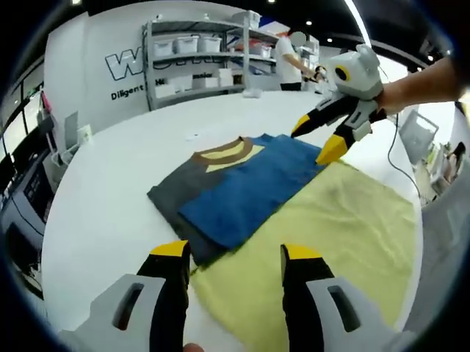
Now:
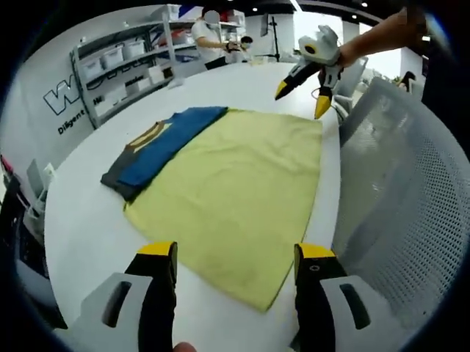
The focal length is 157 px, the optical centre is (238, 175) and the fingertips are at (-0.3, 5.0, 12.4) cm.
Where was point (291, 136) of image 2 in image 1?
[395, 219]
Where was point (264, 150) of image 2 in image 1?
[379, 236]
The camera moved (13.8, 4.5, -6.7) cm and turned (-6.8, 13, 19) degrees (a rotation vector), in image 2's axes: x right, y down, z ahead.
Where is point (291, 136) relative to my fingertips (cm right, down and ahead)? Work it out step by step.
Same point in image 1: (395, 219)
Lens distortion: too large to triangulate
Depth by eye ≈ 28.4 cm
Right of the camera ≈ 10.5 cm
Down from the camera ≈ -7.7 cm
Offset = (right, down, depth) - fingertips = (10.5, -7.7, 28.4) - (-0.3, 5.0, 12.4) = (10.8, -12.7, 16.0) cm
Between the fingers? no
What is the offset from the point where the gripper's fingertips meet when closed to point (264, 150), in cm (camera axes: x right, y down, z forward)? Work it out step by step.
Same point in image 1: (379, 236)
Lens distortion: too large to triangulate
Depth by eye ≈ 26.0 cm
Right of the camera ≈ 4.5 cm
Down from the camera ≈ -4.2 cm
Offset = (right, down, depth) - fingertips = (4.5, -4.2, 26.0) - (-0.3, 5.0, 12.4) = (4.8, -9.2, 13.6) cm
Between the fingers? no
